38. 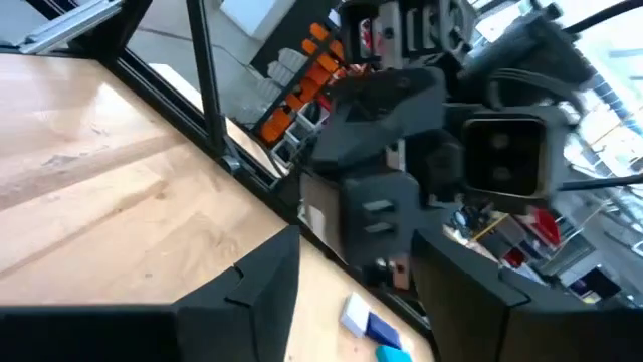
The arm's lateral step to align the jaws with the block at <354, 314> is 3 centimetres to the right.
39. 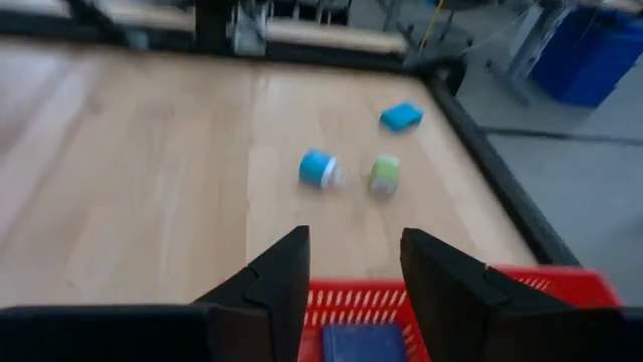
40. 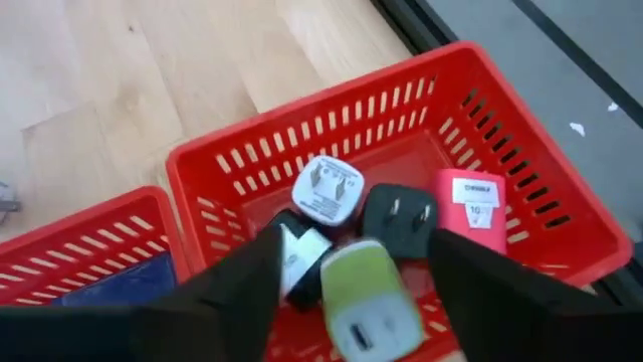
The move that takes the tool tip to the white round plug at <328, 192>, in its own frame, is 1 centimetre to the left, 0 centimetres up and 3 centimetres forward.
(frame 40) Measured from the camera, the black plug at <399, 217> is 13 centimetres away.
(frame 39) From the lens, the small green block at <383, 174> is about 35 centimetres away.
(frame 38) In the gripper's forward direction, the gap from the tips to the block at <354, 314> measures 26 centimetres.
